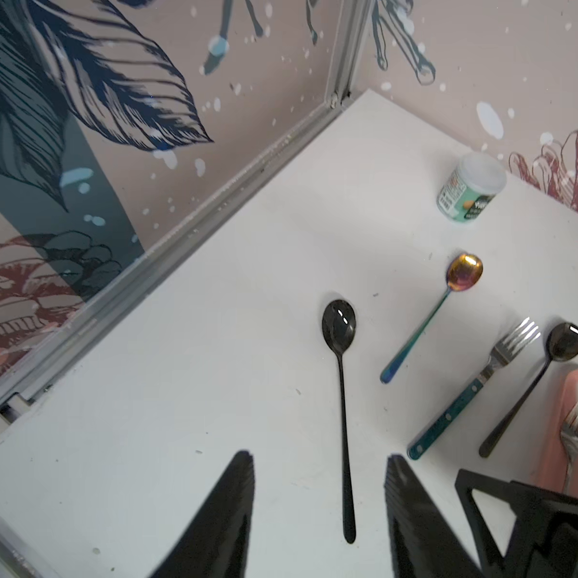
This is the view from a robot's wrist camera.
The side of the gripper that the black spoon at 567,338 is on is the right.
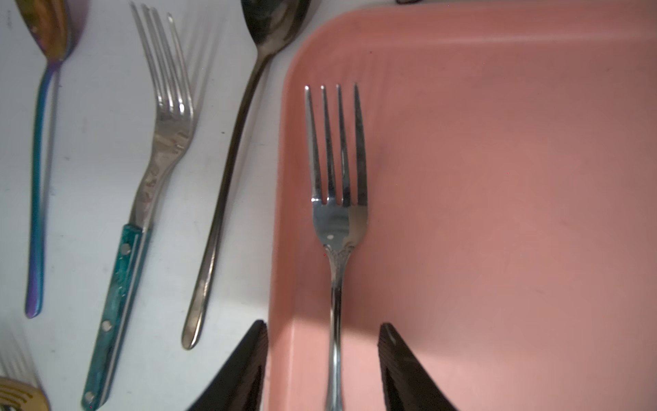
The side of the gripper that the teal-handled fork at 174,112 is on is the left.
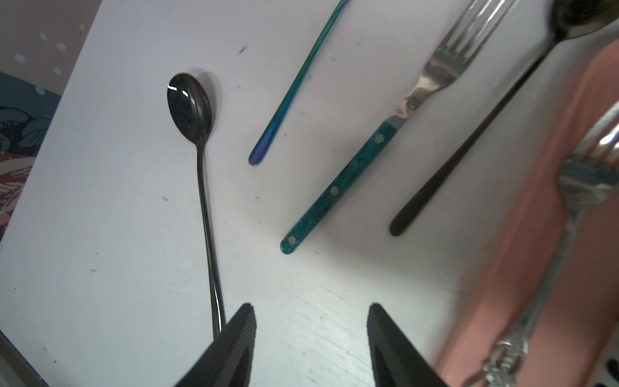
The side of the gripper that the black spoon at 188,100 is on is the left.
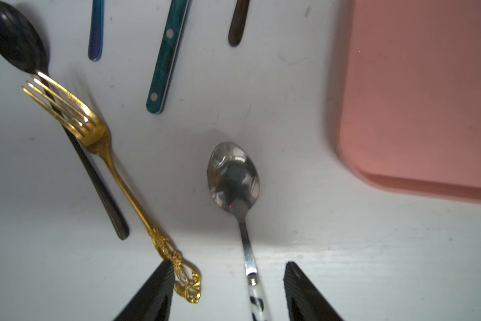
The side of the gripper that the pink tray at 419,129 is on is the right.
